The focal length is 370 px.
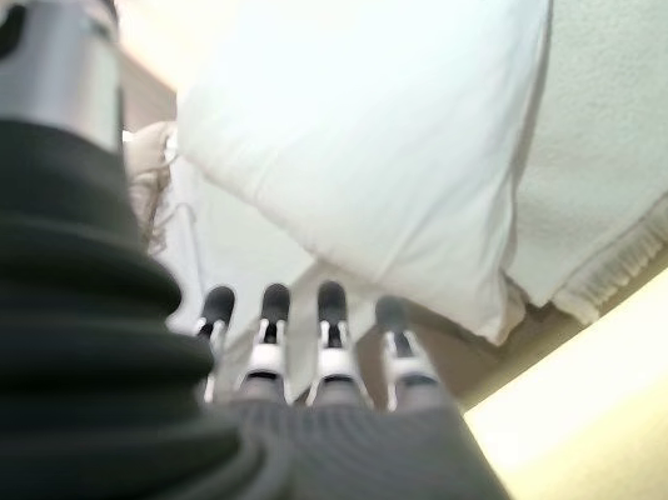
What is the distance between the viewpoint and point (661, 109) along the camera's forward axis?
40.9 cm

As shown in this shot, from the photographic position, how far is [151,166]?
4.441ft

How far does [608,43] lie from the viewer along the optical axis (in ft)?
1.357

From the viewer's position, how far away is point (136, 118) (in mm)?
2623

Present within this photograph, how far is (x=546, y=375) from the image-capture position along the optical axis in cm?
54.9

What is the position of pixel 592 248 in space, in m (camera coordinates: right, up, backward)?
(0.273, 0.001, -0.438)

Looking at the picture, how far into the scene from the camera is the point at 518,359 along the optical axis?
53.2 cm

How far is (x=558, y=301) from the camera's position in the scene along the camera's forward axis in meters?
0.458

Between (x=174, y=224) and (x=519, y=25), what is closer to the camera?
(x=519, y=25)

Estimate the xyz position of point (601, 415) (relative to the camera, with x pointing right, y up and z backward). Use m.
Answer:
(0.346, -0.218, -0.526)

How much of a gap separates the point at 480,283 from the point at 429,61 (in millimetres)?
257

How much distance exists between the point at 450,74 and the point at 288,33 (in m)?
0.408

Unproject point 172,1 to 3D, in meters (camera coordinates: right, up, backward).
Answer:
(-1.045, 1.602, -2.364)

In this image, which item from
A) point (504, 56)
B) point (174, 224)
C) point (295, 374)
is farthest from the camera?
point (174, 224)

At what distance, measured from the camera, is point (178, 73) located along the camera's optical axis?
269.0cm

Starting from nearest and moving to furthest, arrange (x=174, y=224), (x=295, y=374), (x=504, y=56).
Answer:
(x=504, y=56) → (x=295, y=374) → (x=174, y=224)

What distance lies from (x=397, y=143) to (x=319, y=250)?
0.162m

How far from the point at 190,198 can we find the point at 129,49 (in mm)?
2122

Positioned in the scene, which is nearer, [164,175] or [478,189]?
[478,189]

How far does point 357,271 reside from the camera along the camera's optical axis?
1.572 feet

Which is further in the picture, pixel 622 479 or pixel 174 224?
pixel 174 224

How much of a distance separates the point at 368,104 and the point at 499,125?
0.153 meters

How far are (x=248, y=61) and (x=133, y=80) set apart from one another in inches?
92.24
